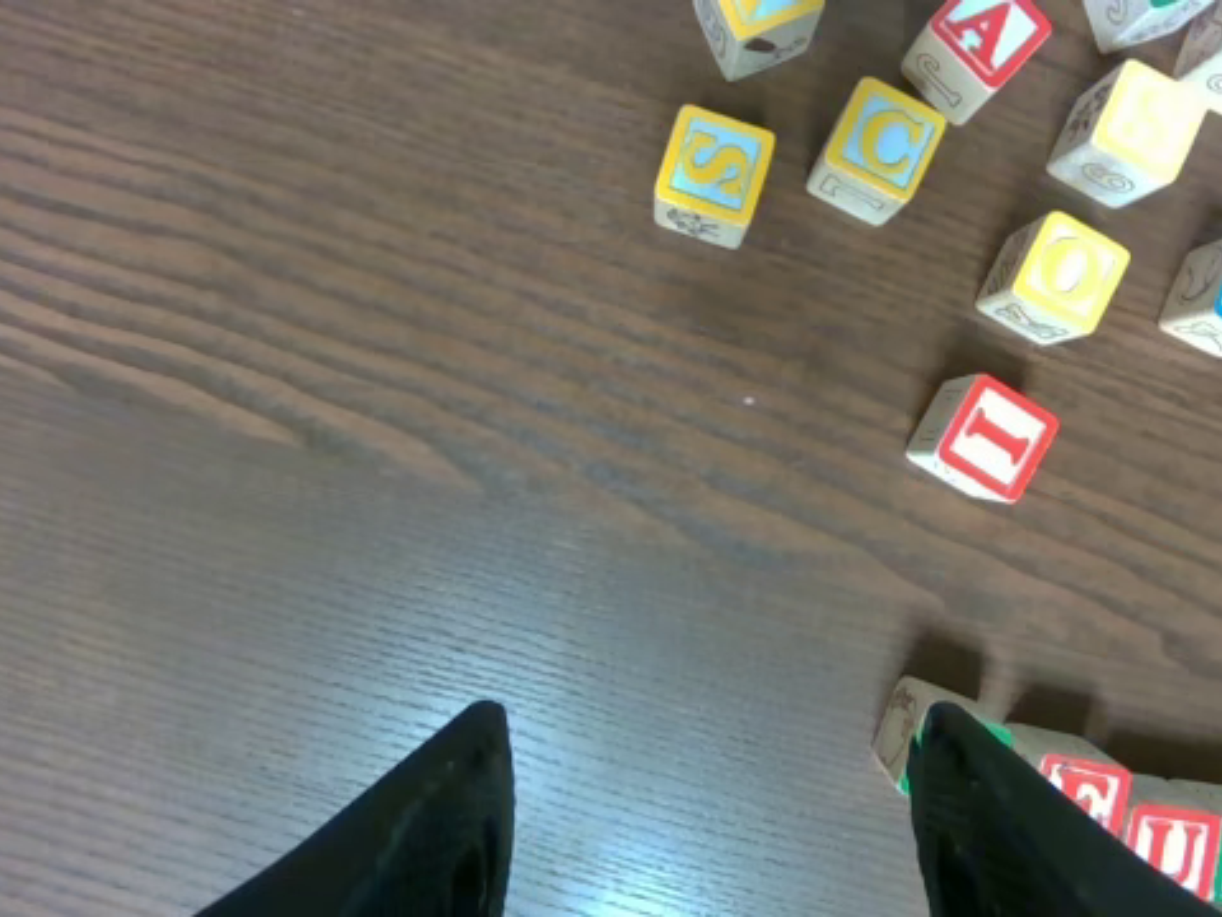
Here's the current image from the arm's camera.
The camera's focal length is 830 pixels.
need width of the yellow cube at pixel <719, 151>
(A) 0.3 inches
(B) 0.6 inches
(C) 0.2 inches
(D) 1.2 inches
(D) 1.2 inches

